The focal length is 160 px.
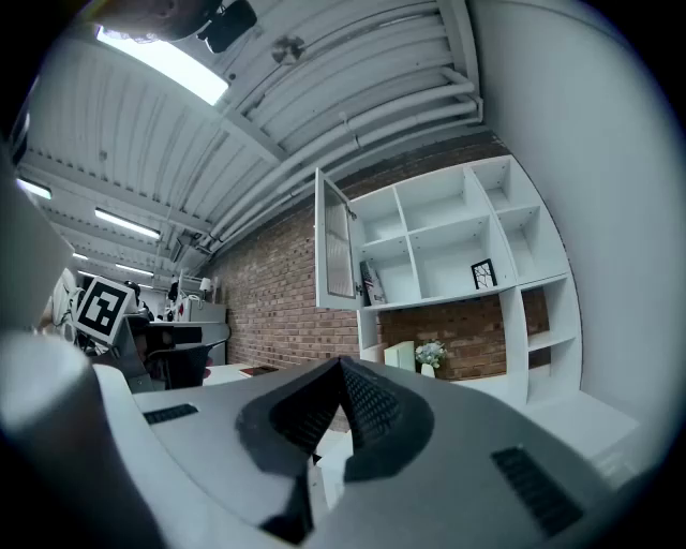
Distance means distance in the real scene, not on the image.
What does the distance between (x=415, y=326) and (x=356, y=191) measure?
3.833 feet

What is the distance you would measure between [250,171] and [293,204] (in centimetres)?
67.7

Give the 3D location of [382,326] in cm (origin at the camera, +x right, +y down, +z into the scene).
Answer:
(24.4, 31.7, 95.8)

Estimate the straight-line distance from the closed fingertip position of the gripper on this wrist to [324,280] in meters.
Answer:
0.45

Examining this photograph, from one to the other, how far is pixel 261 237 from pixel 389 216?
164.4 centimetres

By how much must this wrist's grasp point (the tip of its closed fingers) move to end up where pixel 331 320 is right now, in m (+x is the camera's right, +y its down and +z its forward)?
(-0.072, 0.273, 1.040)

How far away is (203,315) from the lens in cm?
161.7

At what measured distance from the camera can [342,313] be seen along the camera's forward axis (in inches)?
44.00

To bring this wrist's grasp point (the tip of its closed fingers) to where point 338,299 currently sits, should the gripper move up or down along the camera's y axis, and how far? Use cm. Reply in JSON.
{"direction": "down", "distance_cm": 3.9}

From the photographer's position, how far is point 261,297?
5.317ft

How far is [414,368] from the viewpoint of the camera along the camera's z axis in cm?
70.9

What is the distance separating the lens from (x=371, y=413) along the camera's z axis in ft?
0.23

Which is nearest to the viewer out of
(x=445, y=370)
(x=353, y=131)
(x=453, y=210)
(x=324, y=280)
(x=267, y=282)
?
(x=324, y=280)

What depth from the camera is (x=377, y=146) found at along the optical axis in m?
1.13

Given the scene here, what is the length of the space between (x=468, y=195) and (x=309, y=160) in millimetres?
1428

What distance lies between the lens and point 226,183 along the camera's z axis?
166.1 cm

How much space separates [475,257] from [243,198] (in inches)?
82.03

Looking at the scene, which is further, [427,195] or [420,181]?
[427,195]

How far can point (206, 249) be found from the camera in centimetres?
230.7

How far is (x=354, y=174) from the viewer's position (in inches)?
55.12

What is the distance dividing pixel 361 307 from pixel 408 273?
0.35 metres

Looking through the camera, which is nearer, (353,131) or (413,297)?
(413,297)

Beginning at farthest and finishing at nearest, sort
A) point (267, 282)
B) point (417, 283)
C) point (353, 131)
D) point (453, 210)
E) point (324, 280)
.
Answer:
point (267, 282), point (353, 131), point (453, 210), point (417, 283), point (324, 280)

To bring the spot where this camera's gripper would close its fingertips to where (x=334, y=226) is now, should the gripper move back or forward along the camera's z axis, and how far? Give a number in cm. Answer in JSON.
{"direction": "forward", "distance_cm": 59.9}

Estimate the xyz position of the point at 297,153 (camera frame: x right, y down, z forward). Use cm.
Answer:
(-37.7, -101.4, 113.9)

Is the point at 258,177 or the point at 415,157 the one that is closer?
the point at 415,157

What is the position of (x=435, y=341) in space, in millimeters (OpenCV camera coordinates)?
(514, 366, 785)
